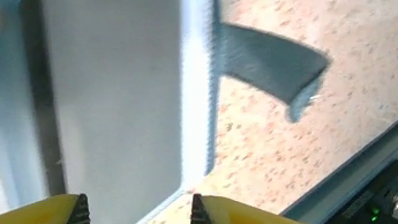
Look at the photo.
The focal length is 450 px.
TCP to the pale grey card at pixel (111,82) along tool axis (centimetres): 3.7
